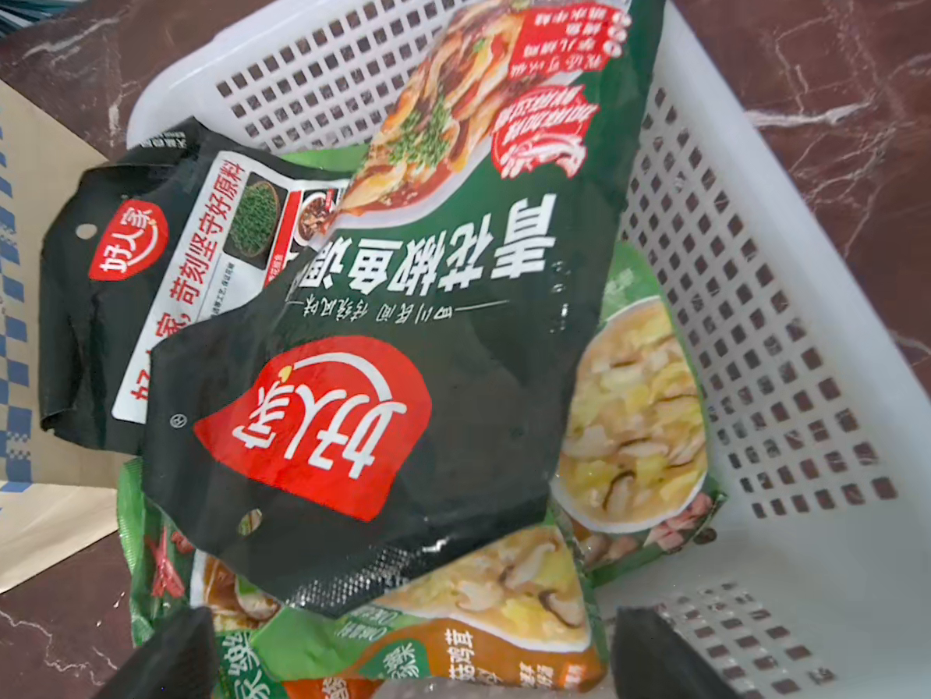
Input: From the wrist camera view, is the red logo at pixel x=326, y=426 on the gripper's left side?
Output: yes
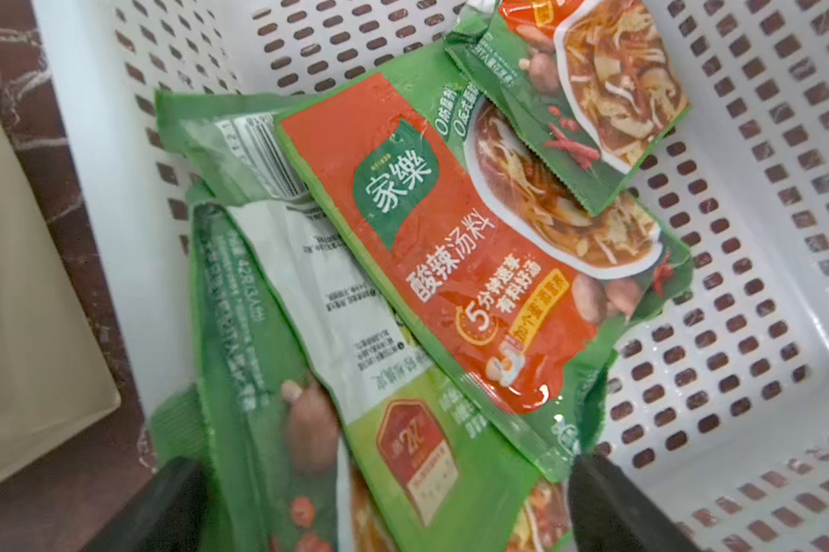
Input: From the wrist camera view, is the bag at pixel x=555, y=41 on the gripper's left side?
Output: no
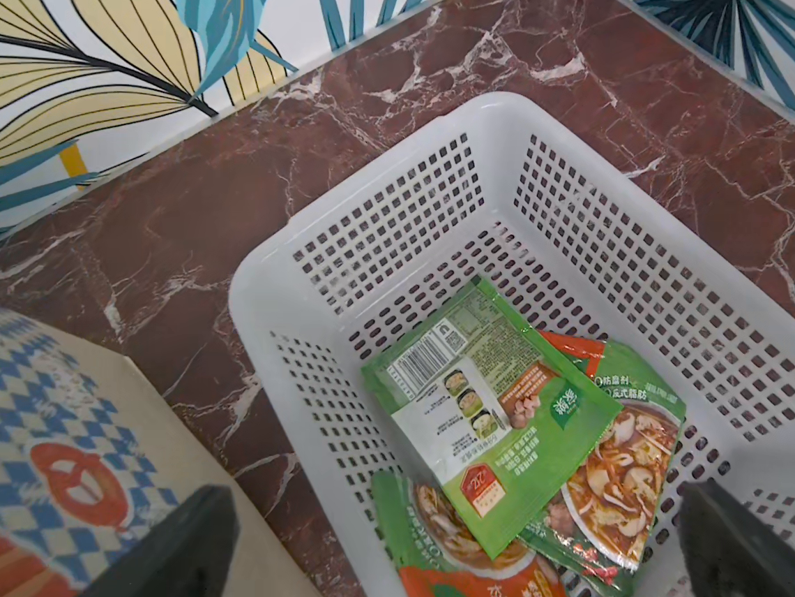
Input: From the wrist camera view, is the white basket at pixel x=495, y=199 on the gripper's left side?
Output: no
